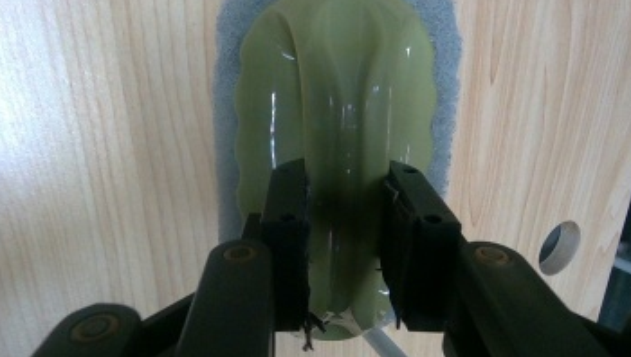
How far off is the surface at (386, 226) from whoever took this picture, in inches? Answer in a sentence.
From the viewpoint of this photo, the surface at (386, 226) is 3.7 in away.
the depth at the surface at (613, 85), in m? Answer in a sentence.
From where the picture was taken, the surface at (613, 85) is about 0.295 m away.
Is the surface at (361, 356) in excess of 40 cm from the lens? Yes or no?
No.
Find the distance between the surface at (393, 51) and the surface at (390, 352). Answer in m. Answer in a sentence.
The distance separating the surface at (393, 51) and the surface at (390, 352) is roughly 0.111 m.
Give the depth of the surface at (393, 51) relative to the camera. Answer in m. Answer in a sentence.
Along the camera's viewing axis, the surface at (393, 51) is 0.095 m out.
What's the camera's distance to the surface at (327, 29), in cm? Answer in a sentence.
Looking through the camera, the surface at (327, 29) is about 9.1 cm away.
